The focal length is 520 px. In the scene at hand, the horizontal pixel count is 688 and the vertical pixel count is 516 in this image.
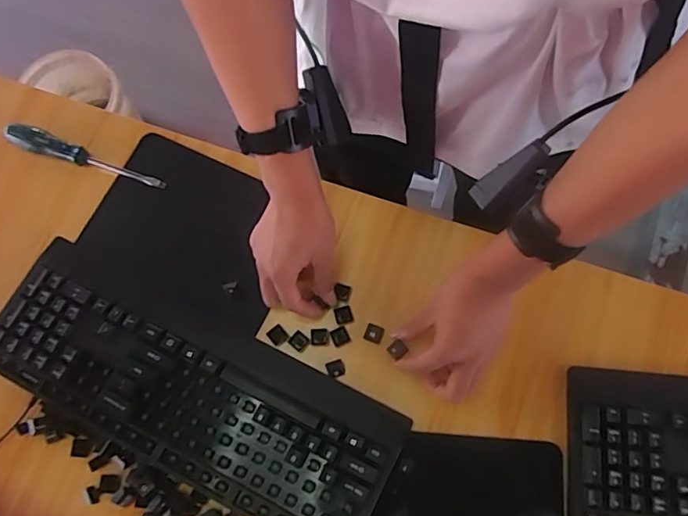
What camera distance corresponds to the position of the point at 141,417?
1.713ft

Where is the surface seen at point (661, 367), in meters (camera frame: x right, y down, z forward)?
(0.321, 0.111, 0.506)

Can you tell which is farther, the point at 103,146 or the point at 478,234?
the point at 103,146

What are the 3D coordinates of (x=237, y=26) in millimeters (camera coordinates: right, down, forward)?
(-76, -167, 384)

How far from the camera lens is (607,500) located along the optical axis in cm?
45.0

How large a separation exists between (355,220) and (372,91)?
0.530 feet

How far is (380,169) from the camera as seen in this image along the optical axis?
0.873 metres

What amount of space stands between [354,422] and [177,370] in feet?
0.625

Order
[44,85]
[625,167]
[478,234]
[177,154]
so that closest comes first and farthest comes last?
[625,167] < [478,234] < [177,154] < [44,85]

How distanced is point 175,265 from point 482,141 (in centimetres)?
34.2

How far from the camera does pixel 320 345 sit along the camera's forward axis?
54.4 centimetres

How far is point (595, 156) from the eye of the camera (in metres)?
0.358

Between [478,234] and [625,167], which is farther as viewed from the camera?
[478,234]

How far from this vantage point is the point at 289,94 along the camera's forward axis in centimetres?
43.2

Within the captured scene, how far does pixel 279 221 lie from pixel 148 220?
0.633 ft

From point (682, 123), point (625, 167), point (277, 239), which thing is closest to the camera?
point (682, 123)

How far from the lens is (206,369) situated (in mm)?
525

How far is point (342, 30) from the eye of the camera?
1.406 feet

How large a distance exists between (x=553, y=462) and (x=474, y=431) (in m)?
0.078

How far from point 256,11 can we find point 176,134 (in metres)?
0.280

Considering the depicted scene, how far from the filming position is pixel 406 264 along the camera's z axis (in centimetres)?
56.8

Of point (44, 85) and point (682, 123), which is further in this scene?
point (44, 85)

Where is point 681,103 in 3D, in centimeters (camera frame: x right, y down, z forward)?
(20.2, -9.2, 30.6)
